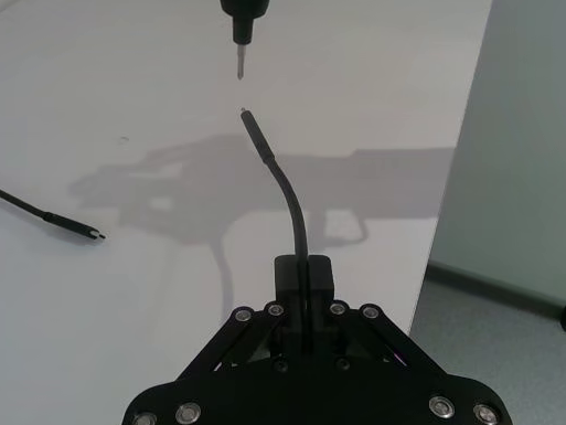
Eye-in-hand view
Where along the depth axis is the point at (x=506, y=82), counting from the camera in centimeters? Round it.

75 centimeters

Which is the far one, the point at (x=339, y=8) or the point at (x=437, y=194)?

The point at (x=339, y=8)

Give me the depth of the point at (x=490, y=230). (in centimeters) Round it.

100 centimeters

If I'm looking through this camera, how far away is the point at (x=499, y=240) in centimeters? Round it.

101 centimeters

